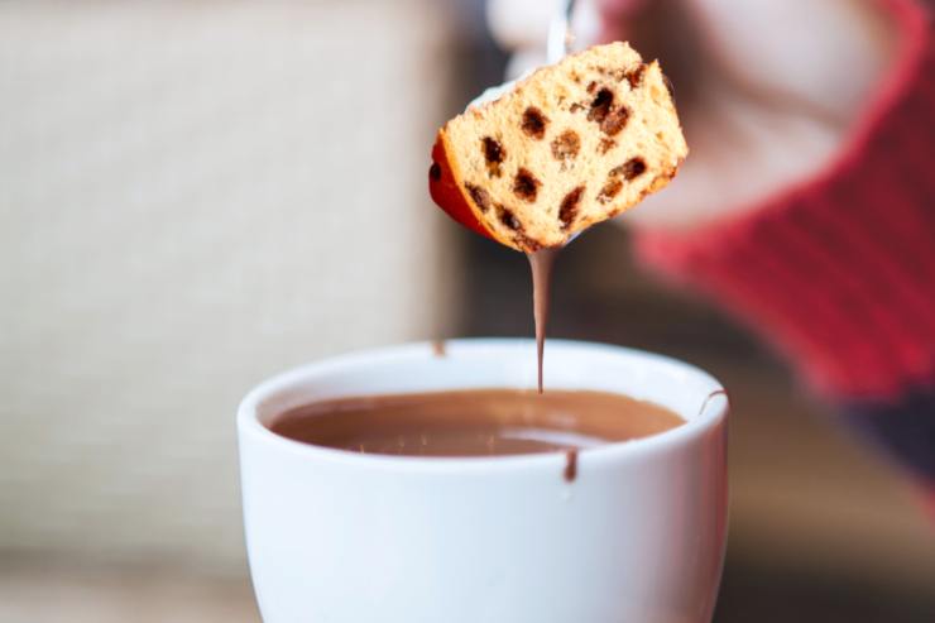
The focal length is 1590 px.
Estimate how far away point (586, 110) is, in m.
0.29
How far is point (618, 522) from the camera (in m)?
0.27
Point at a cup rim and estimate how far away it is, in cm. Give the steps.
Pixel: (476, 463)
Edges: (238, 413), (727, 410)
Size in pixels = √((727 − 238)² + (413 − 410)²) = 489 px
True size ≈ 8.5 cm
Distance = focal length × true size / size in pixels = 1590 × 8.5 / 489 = 27.6 cm
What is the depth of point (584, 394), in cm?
33.5
